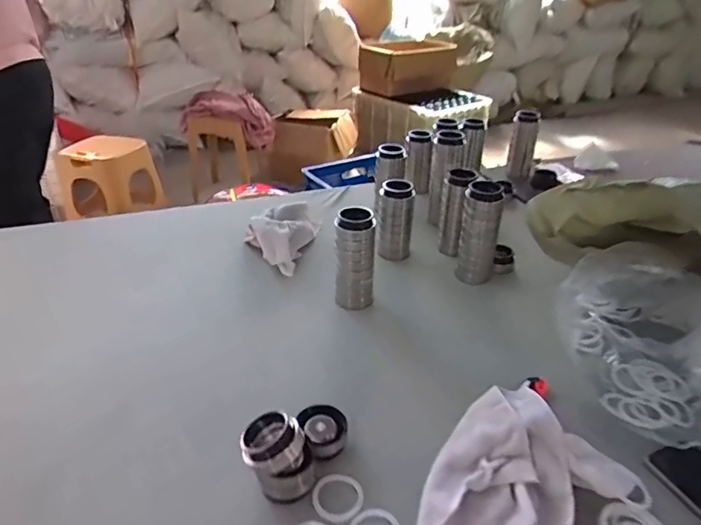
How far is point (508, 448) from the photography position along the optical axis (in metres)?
0.640

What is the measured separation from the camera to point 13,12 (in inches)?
59.08

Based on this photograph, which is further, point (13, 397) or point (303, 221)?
point (303, 221)

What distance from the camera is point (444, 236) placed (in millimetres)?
1090

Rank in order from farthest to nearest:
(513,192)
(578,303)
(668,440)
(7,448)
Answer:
1. (513,192)
2. (578,303)
3. (7,448)
4. (668,440)

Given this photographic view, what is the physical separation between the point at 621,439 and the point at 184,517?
2.054 ft

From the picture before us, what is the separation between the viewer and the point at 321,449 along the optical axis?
0.652 metres

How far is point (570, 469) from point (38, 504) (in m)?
0.728

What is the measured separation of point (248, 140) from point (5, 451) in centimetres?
204.8

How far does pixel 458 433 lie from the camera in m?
0.655

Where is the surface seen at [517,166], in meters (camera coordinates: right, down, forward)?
(0.444, -0.256, 1.402)

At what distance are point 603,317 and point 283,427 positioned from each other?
59.1cm

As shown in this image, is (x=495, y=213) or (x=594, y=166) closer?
(x=495, y=213)

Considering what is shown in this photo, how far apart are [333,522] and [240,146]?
7.445 feet

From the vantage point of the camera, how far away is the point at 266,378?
0.819 meters

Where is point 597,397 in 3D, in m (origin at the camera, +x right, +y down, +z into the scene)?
(0.342, 0.186, 0.729)

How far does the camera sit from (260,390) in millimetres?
818

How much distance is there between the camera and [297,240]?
3.596ft

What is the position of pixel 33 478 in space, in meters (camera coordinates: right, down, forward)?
(-0.475, 0.323, 0.790)

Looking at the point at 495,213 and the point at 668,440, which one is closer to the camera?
the point at 668,440

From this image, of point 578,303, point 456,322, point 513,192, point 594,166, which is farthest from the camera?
point 594,166

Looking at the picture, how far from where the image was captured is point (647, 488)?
0.621 m

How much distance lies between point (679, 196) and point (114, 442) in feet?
3.013
